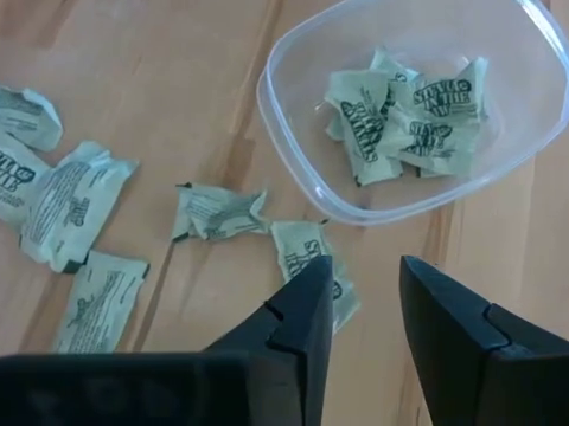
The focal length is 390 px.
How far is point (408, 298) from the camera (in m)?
0.10
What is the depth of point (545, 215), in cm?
21.2
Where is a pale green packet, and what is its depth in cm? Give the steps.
Position in the image: (109, 278)
Edges: (70, 294), (128, 318)
Apparent span = sqrt((128 - 70)**2 + (318 - 294)**2) = 63 px
True span ~ 2.8 cm
Distance = focal length * true span / apparent span = 390 * 2.8 / 63 = 17.3 cm
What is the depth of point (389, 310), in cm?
18.6
